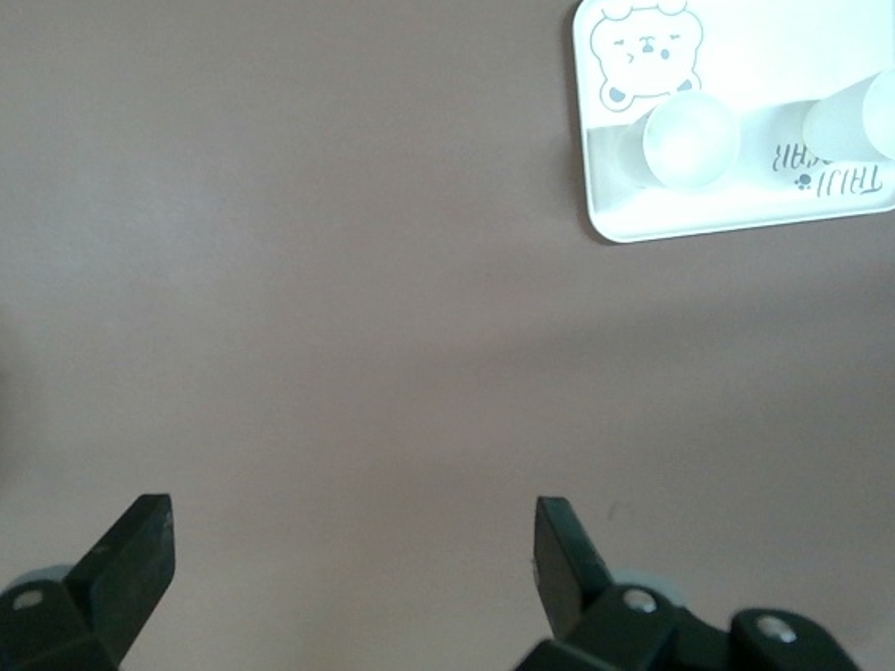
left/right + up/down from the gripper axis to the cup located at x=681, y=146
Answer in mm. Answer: The in-plane displacement from the gripper axis to the cup located at x=681, y=146 amounts to 239 mm to the right and 153 mm up.
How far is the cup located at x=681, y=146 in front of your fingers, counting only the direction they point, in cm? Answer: Roughly 33.5 cm.
